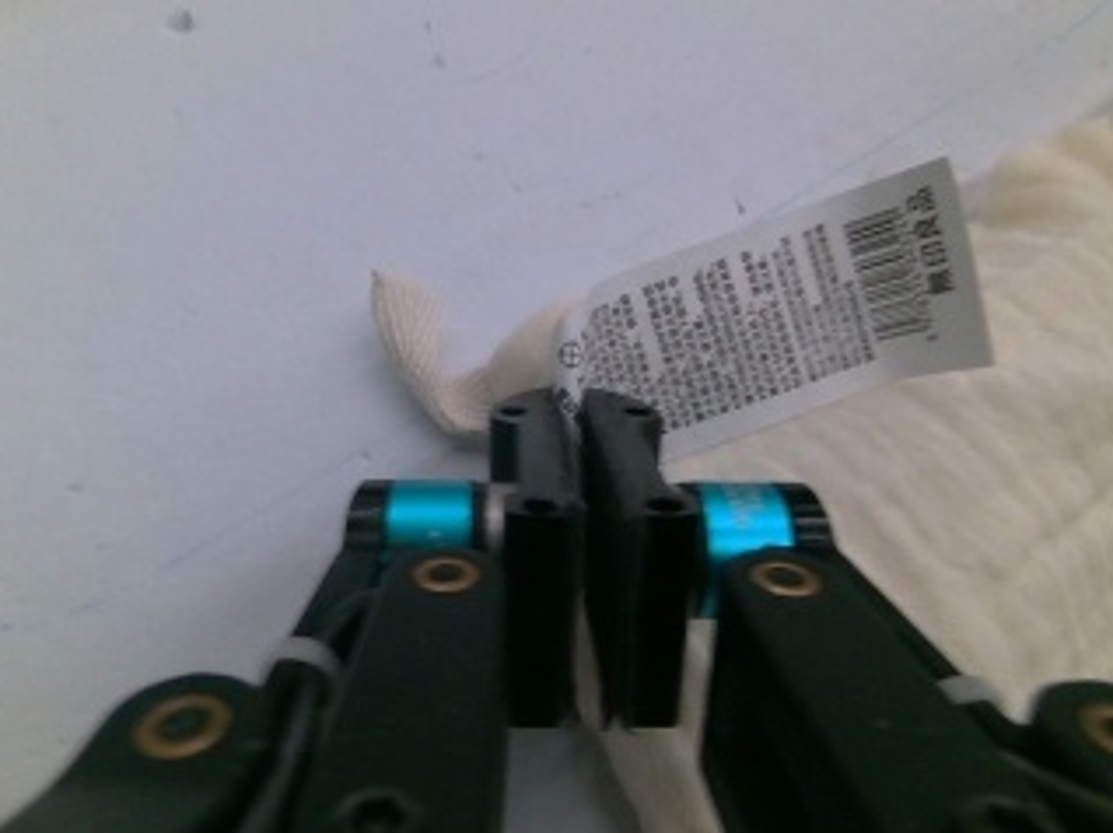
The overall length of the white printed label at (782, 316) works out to 0.060 m.
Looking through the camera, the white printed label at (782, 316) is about 0.108 m away.
